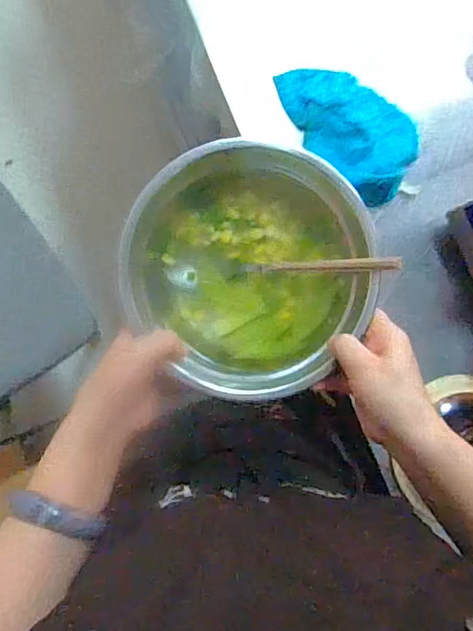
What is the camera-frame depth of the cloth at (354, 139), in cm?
54.2
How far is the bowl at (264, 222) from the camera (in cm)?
44.1
